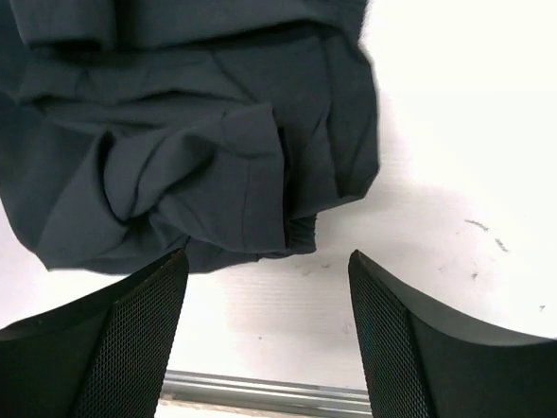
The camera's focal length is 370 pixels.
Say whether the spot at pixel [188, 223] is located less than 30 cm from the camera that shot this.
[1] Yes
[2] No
1
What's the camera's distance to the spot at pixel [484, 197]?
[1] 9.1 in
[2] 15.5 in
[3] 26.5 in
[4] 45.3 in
1
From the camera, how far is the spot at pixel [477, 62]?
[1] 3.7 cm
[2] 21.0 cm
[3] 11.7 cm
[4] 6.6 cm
2
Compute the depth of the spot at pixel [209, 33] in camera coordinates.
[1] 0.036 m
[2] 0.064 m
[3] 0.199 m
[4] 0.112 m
3
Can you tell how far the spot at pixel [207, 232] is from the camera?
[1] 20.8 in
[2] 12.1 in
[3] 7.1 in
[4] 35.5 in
3
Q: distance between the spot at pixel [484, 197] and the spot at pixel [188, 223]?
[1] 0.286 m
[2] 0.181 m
2
